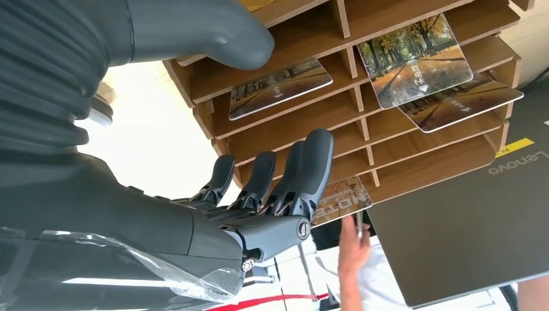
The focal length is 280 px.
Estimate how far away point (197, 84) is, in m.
0.18
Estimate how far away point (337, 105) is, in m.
0.20
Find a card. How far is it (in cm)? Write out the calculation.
Pixel: (414, 61)
Edges: (370, 78), (458, 45)
Apparent span = sqrt((458 - 370)^2 + (78 - 45)^2) = 94 px
True span: about 5.4 cm
Depth = focal length * true span / apparent span = 280 * 5.4 / 94 = 16.1 cm
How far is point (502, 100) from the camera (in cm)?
15.4
